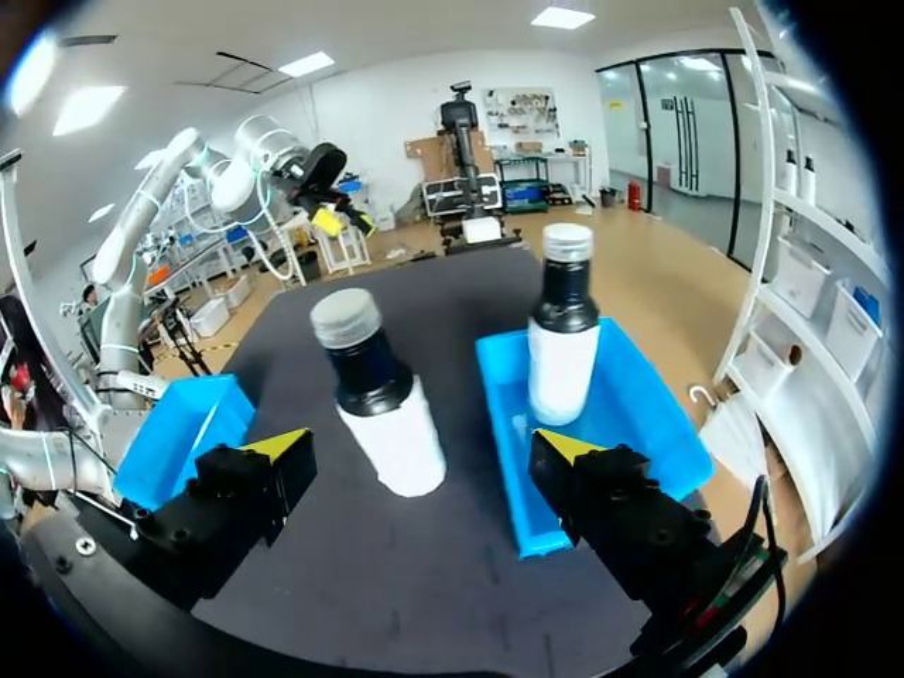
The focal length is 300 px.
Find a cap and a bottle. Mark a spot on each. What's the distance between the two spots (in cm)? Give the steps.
Cap: pixel (346, 318), depth ≈ 16.1 cm
Bottle: pixel (382, 403), depth ≈ 18.9 cm
Offset across the image ≈ 5.6 cm
Depth offset = 18.9 - 16.1 = 2.8 cm
Straight-line distance = √(offset across the image² + depth offset²) = √(5.6² + 2.8²) = 6.3 cm
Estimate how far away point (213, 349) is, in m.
2.114
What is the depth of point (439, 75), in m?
2.991
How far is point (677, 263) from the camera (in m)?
2.010
